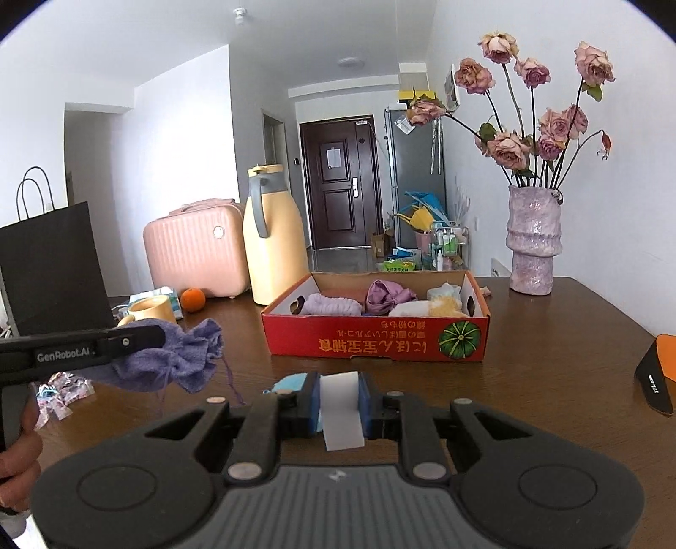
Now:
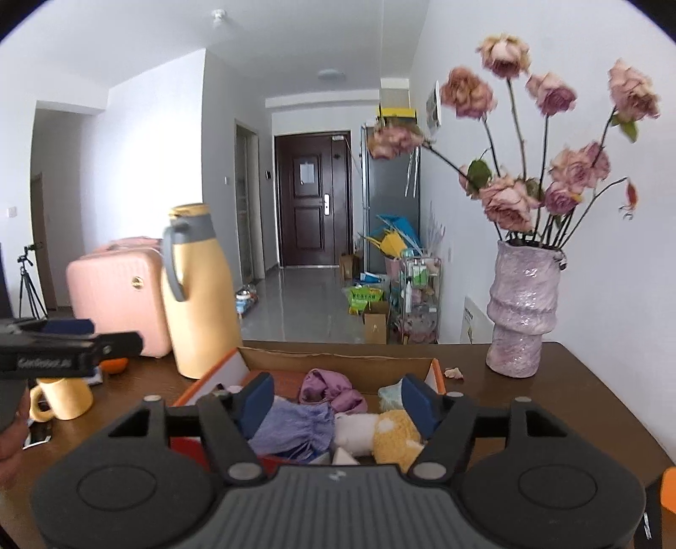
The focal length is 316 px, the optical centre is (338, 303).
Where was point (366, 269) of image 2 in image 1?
[397, 245]
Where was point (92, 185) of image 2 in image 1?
[125, 179]
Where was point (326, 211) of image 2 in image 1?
[355, 194]
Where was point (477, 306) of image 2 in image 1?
[502, 264]
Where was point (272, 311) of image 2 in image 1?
hidden
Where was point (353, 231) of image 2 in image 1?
[382, 211]
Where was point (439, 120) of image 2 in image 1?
[458, 101]
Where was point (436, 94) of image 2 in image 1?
[453, 77]
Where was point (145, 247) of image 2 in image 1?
[221, 204]
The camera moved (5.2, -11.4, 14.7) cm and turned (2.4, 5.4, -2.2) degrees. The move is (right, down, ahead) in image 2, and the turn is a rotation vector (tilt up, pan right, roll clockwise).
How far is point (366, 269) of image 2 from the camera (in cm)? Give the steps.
Same point in image 1: (397, 245)
Lens distortion: small
Without the rotation = (397, 245) rotated by (-2.4, -5.4, 2.2) degrees = (368, 261)
Disparity in y = 261 - 269 = -8 px, too small to triangulate
Depth ≈ 318.4 cm
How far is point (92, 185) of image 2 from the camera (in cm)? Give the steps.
Same point in image 1: (125, 179)
Lens distortion: too large to triangulate
Depth ≈ 252.9 cm
